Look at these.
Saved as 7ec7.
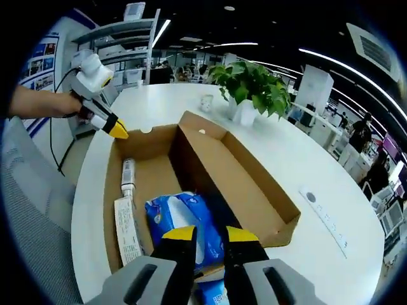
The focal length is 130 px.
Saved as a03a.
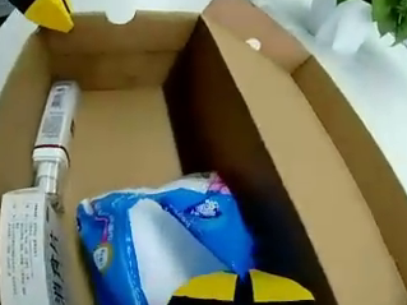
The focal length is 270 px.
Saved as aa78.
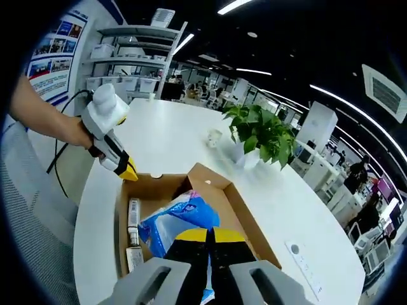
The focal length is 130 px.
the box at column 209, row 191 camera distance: 34.8 centimetres.
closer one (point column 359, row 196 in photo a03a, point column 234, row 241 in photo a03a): Point column 234, row 241 in photo a03a.
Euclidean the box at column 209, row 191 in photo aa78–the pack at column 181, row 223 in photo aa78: 23.7 centimetres.
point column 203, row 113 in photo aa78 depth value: 129.8 centimetres.
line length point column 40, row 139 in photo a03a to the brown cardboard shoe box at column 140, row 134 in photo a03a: 9.1 centimetres.
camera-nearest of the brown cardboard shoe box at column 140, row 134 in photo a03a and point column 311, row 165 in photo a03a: Point column 311, row 165 in photo a03a.
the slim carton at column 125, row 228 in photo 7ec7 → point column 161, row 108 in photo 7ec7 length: 62.4 centimetres.
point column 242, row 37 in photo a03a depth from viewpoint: 26.4 centimetres.
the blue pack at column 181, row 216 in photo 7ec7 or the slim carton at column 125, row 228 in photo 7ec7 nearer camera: The slim carton.
